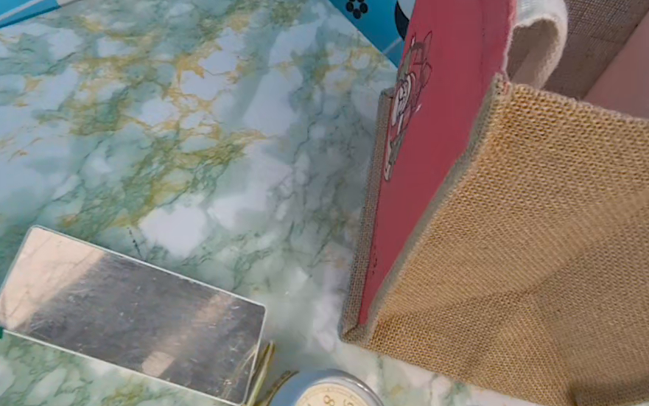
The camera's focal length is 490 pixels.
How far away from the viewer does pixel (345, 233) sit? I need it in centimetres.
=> Maybe 43.3 centimetres.
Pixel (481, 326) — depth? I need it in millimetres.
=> It's about 338 millimetres away.
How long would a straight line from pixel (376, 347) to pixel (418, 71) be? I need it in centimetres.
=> Around 19.0 centimetres, point to point.
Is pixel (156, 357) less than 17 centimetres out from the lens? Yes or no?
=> no
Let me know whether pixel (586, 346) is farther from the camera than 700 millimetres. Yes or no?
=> no
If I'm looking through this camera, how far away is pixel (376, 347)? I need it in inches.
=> 14.9 inches or so.
